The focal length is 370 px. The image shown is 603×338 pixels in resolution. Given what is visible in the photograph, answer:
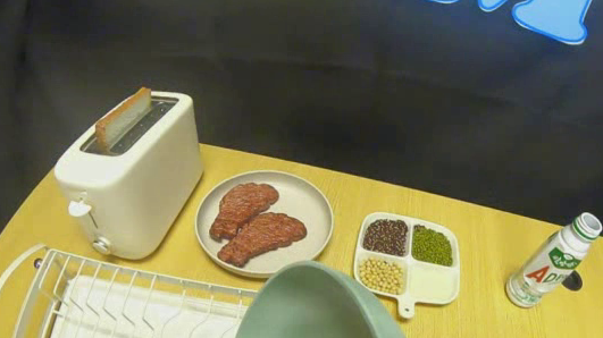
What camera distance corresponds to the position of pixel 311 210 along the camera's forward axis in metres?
0.571

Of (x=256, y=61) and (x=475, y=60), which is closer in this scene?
(x=475, y=60)

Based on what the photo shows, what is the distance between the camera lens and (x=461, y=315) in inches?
16.82

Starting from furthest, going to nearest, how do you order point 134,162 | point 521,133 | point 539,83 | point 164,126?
1. point 521,133
2. point 539,83
3. point 164,126
4. point 134,162

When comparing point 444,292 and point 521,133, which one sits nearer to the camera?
point 444,292

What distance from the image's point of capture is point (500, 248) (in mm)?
528

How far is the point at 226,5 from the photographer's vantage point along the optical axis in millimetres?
564

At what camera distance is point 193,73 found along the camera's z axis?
668 mm

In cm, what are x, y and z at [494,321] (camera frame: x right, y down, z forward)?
(25.7, 23.8, 41.6)

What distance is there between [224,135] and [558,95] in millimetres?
640

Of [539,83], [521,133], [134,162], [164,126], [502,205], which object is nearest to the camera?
[134,162]

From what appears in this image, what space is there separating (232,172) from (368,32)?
1.143 feet

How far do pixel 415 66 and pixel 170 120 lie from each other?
1.266ft

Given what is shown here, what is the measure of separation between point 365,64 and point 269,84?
0.173 meters

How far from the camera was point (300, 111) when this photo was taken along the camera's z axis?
690 millimetres

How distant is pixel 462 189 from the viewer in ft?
2.371

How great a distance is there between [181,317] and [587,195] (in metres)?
0.814

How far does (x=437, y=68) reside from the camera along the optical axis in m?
0.571

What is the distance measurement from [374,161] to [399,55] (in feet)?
0.846

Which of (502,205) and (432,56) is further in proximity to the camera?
(502,205)

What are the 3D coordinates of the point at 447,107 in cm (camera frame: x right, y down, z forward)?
(24.8, -13.3, 61.5)

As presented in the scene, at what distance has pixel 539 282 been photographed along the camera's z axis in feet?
1.285

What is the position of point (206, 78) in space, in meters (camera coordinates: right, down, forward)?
(-0.189, -0.196, 0.673)
